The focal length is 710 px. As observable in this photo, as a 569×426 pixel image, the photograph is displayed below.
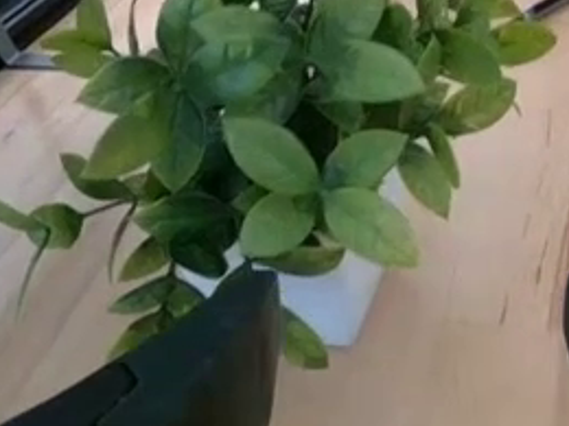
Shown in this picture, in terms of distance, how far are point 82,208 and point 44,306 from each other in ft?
0.211

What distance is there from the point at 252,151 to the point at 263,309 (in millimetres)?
78

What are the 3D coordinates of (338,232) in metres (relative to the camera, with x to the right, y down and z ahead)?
(0.013, 0.005, 0.171)

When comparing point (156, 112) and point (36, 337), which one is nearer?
point (156, 112)

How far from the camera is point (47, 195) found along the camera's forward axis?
1.243 ft

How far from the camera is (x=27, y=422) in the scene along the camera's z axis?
0.216 ft

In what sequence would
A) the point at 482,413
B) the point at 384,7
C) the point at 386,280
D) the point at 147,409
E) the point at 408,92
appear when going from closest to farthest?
the point at 147,409, the point at 408,92, the point at 384,7, the point at 482,413, the point at 386,280

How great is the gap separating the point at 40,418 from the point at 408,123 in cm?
13.9

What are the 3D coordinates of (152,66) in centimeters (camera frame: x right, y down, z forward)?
(-3.2, -3.6, 17.9)

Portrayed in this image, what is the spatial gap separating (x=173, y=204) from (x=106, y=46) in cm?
7.0

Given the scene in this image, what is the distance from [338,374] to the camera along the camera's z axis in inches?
9.98

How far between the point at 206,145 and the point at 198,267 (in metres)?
0.039

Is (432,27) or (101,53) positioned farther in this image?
(101,53)

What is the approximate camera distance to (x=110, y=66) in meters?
0.183

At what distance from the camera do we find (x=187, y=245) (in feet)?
0.662

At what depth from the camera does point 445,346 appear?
251mm

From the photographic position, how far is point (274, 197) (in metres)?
0.174

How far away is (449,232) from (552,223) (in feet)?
0.139

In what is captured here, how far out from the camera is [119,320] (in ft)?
0.979

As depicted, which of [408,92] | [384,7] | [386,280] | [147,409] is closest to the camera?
[147,409]

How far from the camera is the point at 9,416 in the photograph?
275 mm

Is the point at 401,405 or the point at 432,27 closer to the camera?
the point at 432,27

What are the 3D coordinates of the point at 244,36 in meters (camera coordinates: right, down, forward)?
(-0.009, -0.039, 0.156)
